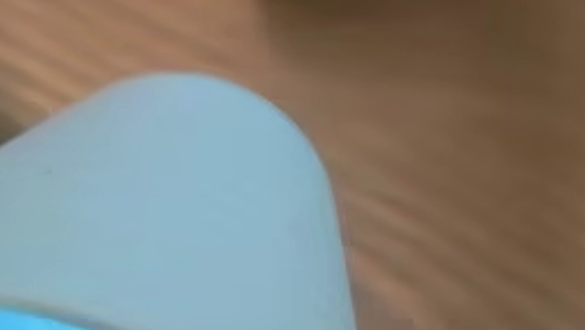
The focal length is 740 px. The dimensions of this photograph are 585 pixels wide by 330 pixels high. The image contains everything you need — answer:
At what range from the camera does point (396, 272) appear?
0.909 feet

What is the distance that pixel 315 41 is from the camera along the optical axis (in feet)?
0.885

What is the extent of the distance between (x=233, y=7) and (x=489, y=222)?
0.125 meters

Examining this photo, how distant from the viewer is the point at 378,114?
10.70 inches

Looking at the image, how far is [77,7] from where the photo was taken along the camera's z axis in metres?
0.269

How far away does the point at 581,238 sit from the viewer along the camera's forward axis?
0.276 m

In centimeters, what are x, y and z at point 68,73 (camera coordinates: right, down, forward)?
(-8.0, -3.3, 27.1)

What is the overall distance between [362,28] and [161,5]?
7.4 cm

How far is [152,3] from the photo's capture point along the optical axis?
269mm

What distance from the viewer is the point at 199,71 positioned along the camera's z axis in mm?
270

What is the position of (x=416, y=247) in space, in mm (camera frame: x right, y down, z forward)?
(47, 31, 276)

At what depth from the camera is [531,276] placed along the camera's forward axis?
27.7 centimetres

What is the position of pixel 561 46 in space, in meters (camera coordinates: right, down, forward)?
(0.102, -0.045, 0.269)

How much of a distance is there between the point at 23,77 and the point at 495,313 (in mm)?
196

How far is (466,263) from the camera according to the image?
0.277 m
